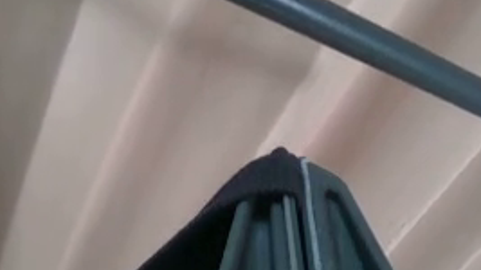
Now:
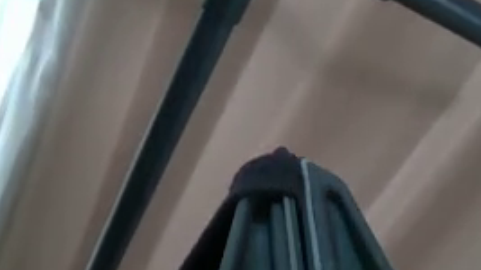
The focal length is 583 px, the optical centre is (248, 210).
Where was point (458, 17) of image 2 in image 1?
out of view
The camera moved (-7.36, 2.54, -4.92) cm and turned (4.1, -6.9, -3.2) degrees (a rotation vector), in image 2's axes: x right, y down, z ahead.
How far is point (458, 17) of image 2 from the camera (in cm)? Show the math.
In image 1: out of view, so can't triangulate
Depth by eye ≈ 29.4 cm
